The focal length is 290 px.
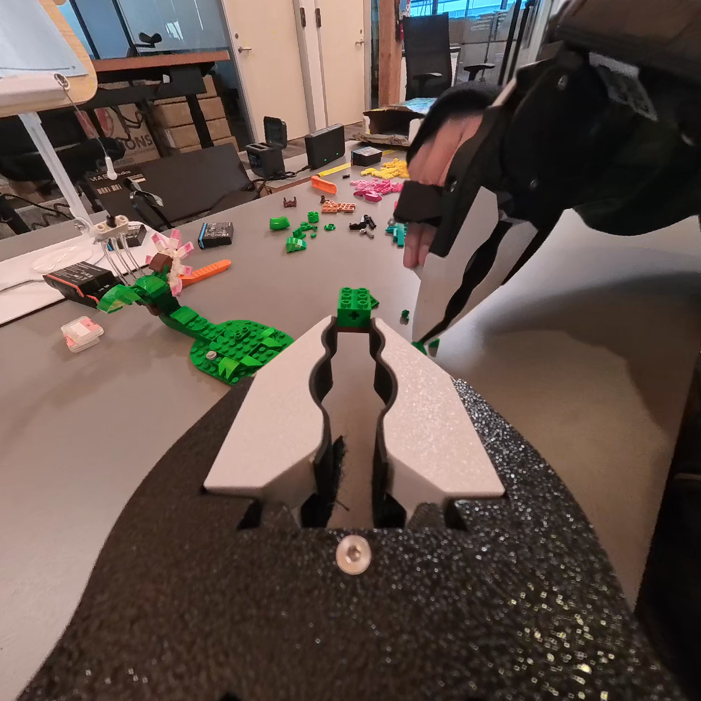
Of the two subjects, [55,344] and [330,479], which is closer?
[330,479]

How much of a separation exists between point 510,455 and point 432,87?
9.888ft

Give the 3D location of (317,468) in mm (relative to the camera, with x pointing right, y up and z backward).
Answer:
(-8, -28, -71)

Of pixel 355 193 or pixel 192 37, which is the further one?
pixel 192 37

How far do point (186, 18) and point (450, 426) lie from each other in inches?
177.29

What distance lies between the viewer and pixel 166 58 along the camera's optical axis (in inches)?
48.00

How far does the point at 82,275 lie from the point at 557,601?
0.419 meters

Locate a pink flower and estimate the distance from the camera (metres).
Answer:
[172,258], 0.261 metres

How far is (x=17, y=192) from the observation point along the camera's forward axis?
1.718 metres

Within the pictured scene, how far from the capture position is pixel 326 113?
4.240m

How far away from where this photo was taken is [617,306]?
0.264 meters

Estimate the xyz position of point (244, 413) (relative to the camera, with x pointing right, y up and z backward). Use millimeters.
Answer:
(-29, -17, -82)

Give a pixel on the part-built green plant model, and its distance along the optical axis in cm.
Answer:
[239,349], 23.5 cm

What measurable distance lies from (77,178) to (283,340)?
230.8cm

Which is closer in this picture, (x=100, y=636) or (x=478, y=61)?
(x=100, y=636)

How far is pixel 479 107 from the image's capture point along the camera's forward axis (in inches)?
6.57

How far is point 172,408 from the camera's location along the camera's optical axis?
21.2cm

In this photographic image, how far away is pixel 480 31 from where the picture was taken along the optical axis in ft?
13.317

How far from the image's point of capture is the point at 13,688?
11.9 centimetres
